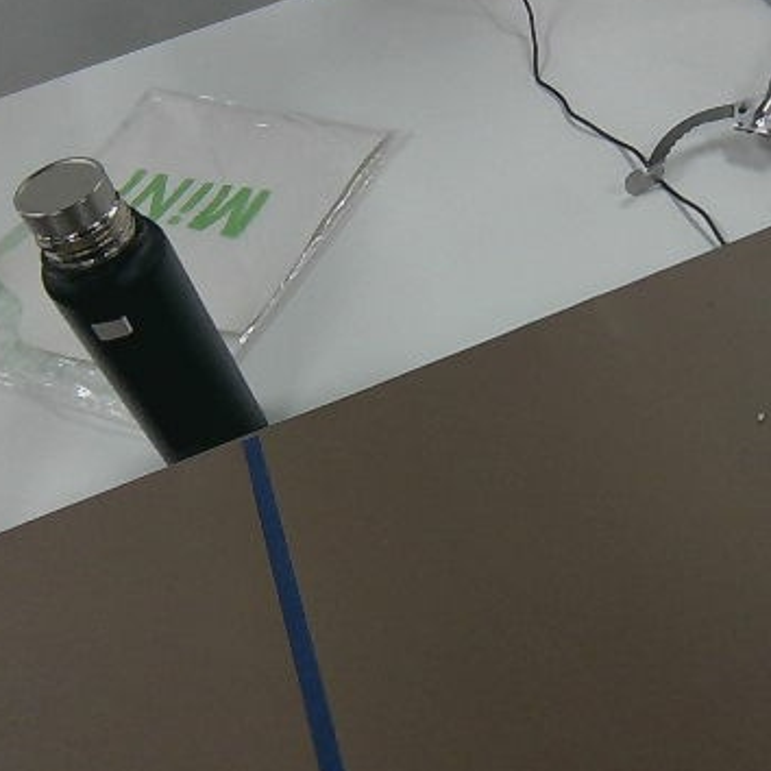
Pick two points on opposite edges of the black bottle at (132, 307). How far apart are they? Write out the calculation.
Real span ≈ 6.6 cm
Endpoints: (82, 336), (188, 277)
Apparent span = √((188 − 82)² + (336 − 277)²) = 121 px
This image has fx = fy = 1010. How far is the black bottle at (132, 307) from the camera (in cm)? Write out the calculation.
Distance from the camera = focal length × real span ÷ apparent span = 1010 × 6.6 ÷ 121 = 55.1 cm
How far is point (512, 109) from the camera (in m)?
0.908
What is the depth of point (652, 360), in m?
0.555
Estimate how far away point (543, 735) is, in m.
0.431
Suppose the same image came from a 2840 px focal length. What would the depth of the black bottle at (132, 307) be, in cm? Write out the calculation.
Distance from the camera = focal length × real span ÷ apparent span = 2840 × 6.6 ÷ 121 = 154.9 cm
